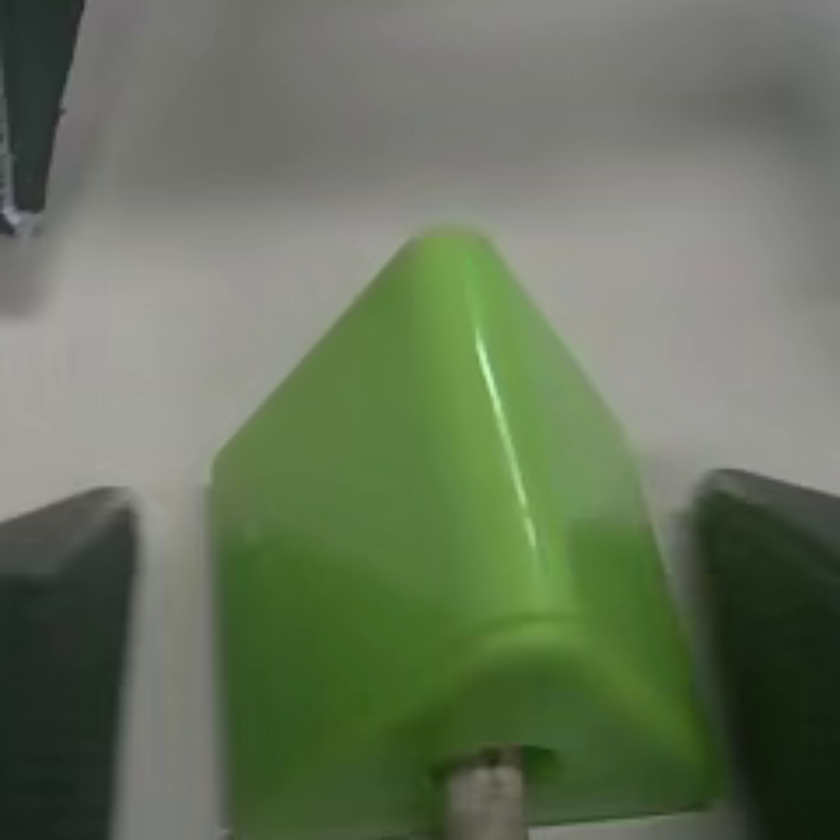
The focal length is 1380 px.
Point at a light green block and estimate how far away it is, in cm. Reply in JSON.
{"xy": [442, 589], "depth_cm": 7.8}
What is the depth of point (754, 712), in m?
0.089
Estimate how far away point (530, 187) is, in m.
0.122
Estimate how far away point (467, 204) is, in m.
0.121
